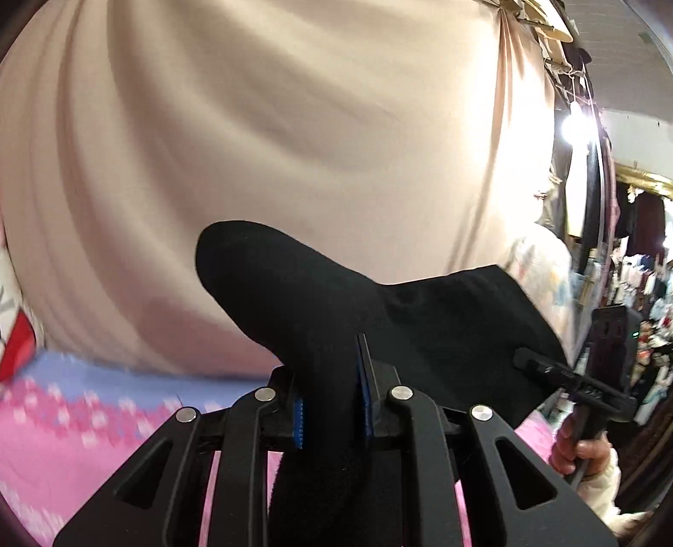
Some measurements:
Of point column 460, row 437 and point column 468, row 141, which has the smaller depth? Answer: point column 460, row 437
distance from camera to point column 234, row 114? In cm, please. Answer: approximately 27.3cm
How far off is point column 286, row 197 from whoever took this picture? In cm, please. Answer: approximately 36.0cm
Quick sanity check: point column 215, row 189 more than 20cm out from the camera? Write 1 for yes and 0 for no. Answer: 1
How far does the camera sit from point column 395, row 263? In cm, please. Answer: approximately 52.2cm
If I'm looking through this camera, how far away is point column 360, row 75? In cm, please. Answer: approximately 31.3cm
How far is point column 395, row 263 to point column 460, row 437? In cm, please. Answer: approximately 46.9cm
Kindly provide the distance between point column 286, row 197 and point column 360, row 75. In cm, please. Answer: approximately 22.0cm
